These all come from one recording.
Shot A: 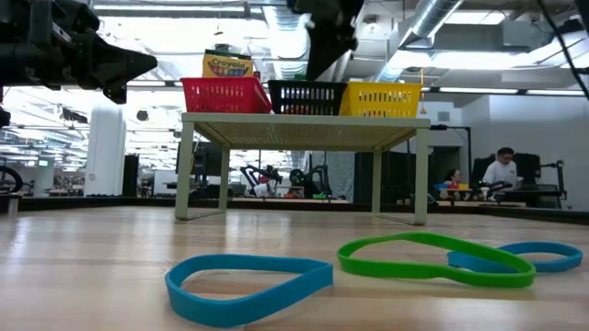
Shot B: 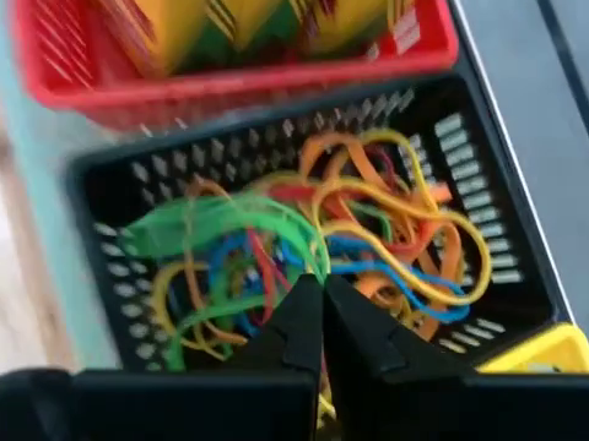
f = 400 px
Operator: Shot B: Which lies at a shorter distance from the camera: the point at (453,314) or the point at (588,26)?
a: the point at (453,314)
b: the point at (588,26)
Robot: a
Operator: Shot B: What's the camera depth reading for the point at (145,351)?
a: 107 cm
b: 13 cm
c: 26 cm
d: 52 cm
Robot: b
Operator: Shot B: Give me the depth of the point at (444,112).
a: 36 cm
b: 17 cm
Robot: b
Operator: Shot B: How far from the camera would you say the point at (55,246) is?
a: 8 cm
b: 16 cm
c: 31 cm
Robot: b
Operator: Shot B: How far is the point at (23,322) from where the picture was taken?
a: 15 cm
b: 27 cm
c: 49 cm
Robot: b
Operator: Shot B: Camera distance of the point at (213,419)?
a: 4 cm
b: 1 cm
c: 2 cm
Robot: a
